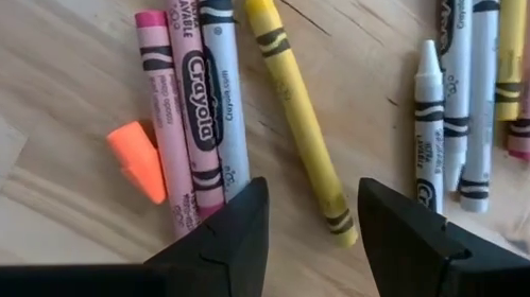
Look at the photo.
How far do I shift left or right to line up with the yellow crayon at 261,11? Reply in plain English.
The side-to-side move that centers the gripper on the yellow crayon at 261,11 is 17 millimeters left.
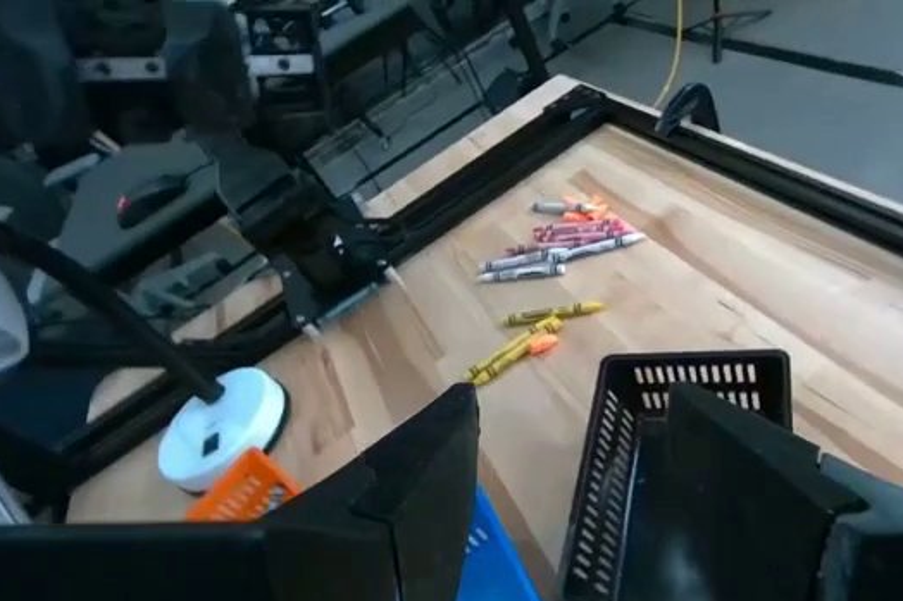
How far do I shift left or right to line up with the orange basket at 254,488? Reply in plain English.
The side-to-side move that centers the gripper on the orange basket at 254,488 is 228 millimeters left.
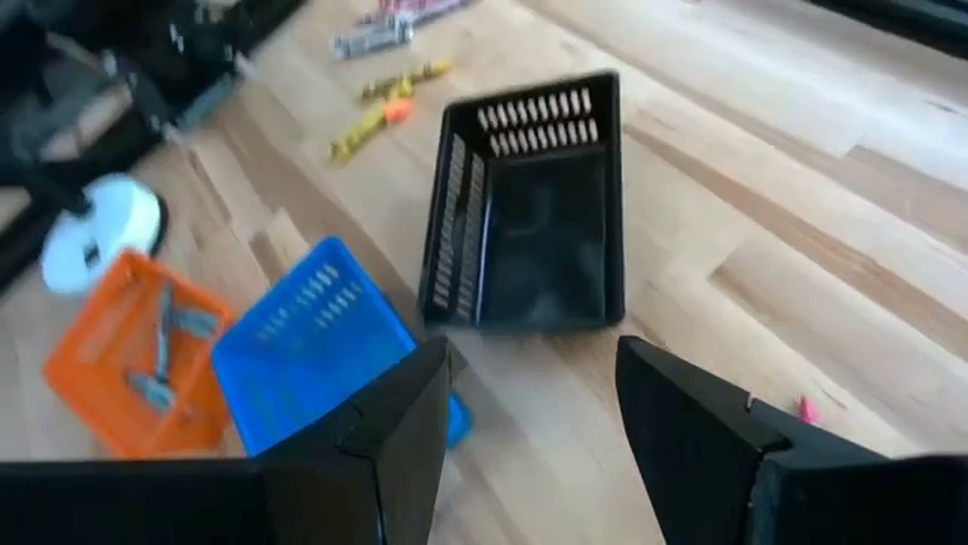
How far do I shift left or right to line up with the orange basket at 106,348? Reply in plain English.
The side-to-side move that centers the gripper on the orange basket at 106,348 is 326 millimeters left.
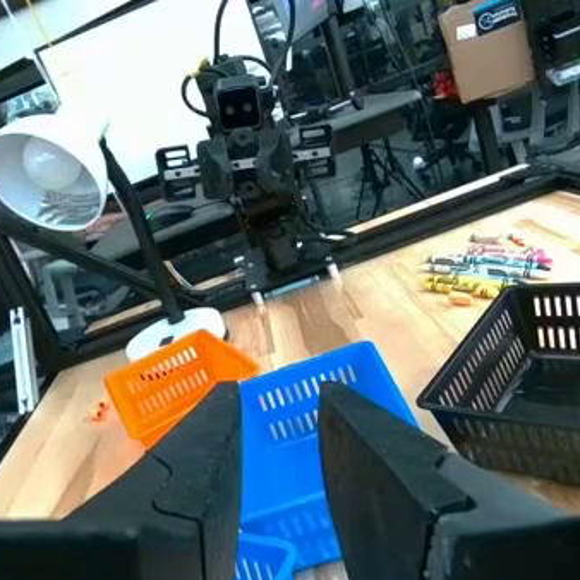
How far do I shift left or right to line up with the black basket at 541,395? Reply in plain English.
The side-to-side move that centers the gripper on the black basket at 541,395 is 196 millimeters right.
